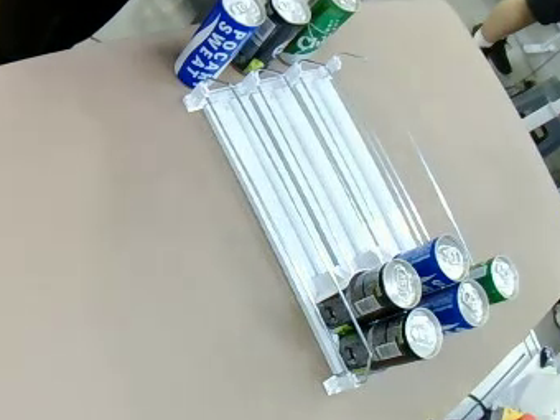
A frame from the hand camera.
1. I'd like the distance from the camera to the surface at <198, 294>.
0.607 meters
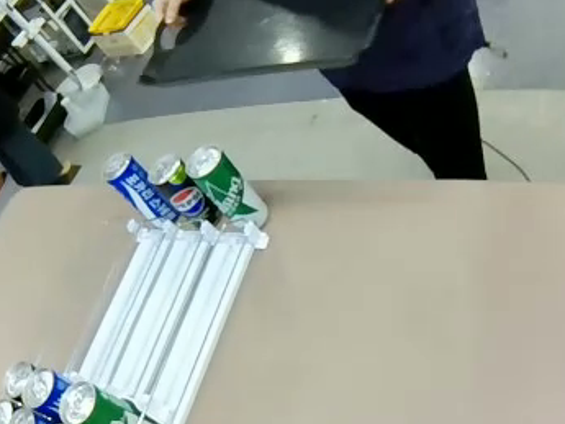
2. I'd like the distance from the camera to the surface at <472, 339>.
0.584 meters
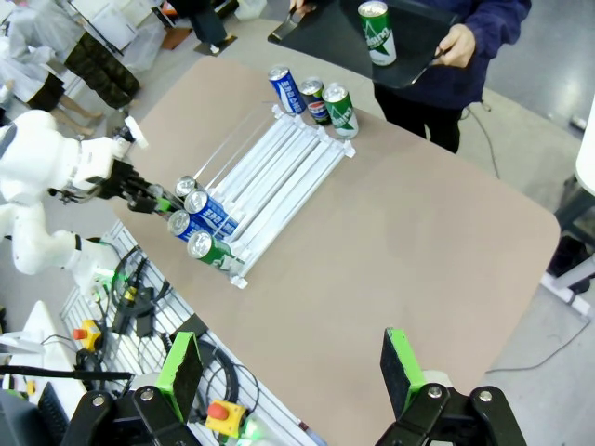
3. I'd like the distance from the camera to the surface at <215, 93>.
0.948 meters
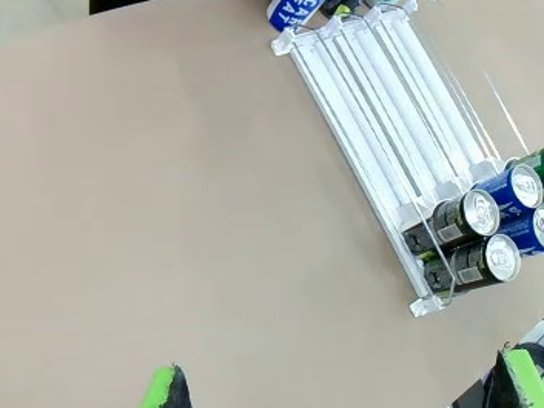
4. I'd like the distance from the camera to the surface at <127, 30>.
0.605 meters
